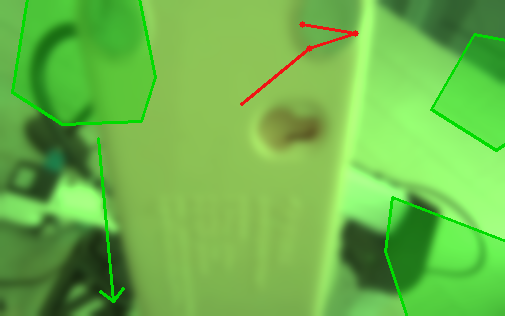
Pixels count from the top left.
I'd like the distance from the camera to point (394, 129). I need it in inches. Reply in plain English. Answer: Looks like 32.7 inches.
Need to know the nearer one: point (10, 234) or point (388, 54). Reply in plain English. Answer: Point (10, 234).
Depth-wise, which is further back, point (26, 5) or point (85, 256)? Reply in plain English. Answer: point (26, 5)
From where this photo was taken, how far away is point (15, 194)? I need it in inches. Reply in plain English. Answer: I'd estimate 7.6 inches.
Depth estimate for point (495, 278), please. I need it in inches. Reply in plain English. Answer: It's about 26.6 inches away.
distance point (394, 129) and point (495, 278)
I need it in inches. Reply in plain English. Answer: Estimated: 17.7 inches.
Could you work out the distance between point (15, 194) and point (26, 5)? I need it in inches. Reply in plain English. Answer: roughly 17.7 inches
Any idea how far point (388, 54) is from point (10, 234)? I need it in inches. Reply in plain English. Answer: roughly 42.0 inches
